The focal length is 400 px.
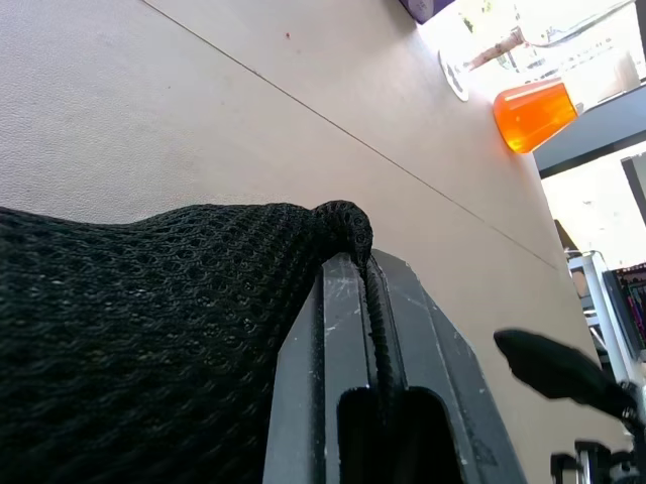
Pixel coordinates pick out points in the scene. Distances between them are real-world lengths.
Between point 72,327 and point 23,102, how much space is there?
80mm

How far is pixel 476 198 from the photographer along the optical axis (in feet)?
1.25

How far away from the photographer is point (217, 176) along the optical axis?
0.488 ft

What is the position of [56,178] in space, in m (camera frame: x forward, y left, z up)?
(0.106, 0.073, 0.016)

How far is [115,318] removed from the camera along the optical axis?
0.07 meters

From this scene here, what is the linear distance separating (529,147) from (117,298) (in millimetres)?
606

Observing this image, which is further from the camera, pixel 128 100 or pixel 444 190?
pixel 444 190

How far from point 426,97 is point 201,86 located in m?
0.26

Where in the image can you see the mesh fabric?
(152,323)

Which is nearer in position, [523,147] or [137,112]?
[137,112]

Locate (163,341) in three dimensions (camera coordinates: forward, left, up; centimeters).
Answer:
(6.5, 2.7, -1.7)

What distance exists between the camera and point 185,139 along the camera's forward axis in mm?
144

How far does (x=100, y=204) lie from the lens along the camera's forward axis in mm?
112

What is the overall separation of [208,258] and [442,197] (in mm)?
263

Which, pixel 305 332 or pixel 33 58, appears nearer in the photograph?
pixel 305 332

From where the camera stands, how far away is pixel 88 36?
12.8cm

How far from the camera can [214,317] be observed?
72 millimetres

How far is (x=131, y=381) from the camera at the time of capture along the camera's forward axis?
0.06m
